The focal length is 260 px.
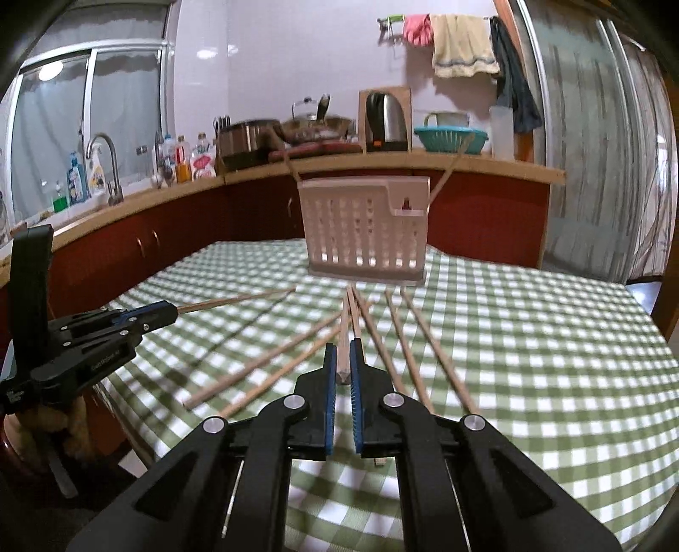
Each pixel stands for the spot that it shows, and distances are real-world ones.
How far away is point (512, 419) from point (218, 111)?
190.9 cm

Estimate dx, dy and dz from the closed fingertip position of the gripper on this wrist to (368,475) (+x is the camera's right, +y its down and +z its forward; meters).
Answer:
(0.016, 0.087, 0.008)

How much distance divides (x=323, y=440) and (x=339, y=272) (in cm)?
33.0

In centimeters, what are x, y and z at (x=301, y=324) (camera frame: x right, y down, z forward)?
(-4.7, 4.4, 29.8)

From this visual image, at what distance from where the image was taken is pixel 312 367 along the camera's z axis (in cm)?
23.4

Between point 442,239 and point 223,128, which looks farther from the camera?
point 223,128

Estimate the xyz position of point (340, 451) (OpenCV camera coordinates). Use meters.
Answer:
(-0.001, 0.115, 0.156)

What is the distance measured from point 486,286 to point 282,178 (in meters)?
0.697

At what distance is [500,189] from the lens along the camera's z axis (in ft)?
1.717

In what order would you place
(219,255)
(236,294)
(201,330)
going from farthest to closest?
(219,255) → (236,294) → (201,330)

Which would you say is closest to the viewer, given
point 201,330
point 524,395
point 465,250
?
point 524,395

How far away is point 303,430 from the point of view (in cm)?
7.2

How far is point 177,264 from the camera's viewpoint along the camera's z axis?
0.536m

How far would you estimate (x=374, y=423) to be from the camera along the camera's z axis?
74 millimetres

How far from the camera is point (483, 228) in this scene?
1.941 feet

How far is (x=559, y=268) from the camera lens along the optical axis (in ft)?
3.694

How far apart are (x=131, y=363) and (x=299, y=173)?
689 millimetres

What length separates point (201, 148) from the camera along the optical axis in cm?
103.7

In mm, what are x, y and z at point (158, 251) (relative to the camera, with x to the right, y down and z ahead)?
(-600, -114, 695)

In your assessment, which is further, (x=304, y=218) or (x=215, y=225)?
(x=215, y=225)

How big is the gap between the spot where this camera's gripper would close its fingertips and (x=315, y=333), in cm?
15.7

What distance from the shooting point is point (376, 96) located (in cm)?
65.7

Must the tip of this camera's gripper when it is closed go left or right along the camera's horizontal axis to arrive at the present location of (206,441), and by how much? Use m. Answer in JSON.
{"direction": "left", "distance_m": 0.040}

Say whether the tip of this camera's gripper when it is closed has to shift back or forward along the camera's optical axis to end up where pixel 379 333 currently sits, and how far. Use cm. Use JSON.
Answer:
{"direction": "forward", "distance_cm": 14.4}

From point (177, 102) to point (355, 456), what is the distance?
1.749 m

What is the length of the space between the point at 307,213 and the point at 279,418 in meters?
0.330

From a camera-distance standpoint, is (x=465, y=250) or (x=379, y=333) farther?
(x=465, y=250)
